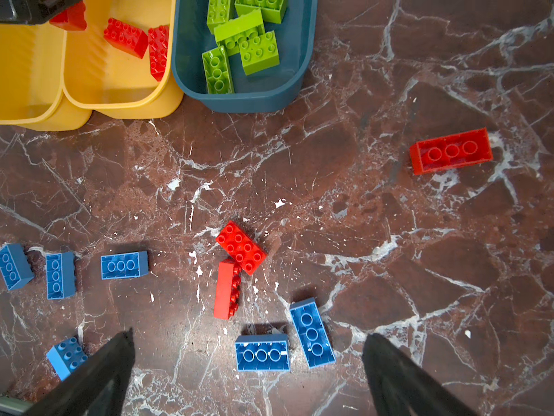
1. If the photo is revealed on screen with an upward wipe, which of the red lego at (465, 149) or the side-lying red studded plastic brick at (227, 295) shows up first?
The side-lying red studded plastic brick.
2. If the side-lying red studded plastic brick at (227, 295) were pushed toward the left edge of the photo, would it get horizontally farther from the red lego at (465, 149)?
Yes.
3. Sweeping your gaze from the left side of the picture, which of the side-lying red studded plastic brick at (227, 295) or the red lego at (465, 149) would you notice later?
The red lego.
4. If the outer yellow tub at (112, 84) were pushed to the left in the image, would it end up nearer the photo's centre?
No.
